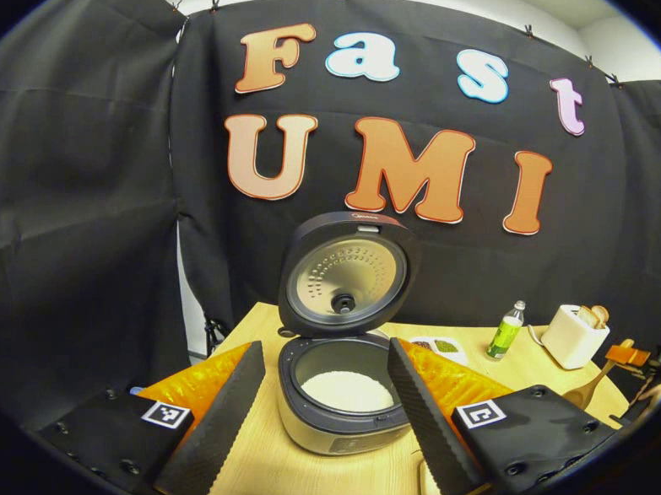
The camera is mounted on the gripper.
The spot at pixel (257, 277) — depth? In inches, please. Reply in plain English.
The spot at pixel (257, 277) sits 39.0 in from the camera.
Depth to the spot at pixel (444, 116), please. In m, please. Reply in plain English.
The z-distance from the camera to the spot at pixel (444, 116) is 0.656 m.
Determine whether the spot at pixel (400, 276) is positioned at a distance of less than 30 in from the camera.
yep
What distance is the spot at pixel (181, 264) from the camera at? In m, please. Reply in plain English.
The camera sees the spot at pixel (181, 264) at a depth of 0.978 m.
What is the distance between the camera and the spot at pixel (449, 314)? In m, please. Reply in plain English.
In this image, the depth of the spot at pixel (449, 314) is roughly 0.825 m.
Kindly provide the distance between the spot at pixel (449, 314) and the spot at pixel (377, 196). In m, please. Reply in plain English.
The 3D distance between the spot at pixel (449, 314) and the spot at pixel (377, 196) comes to 0.506 m.
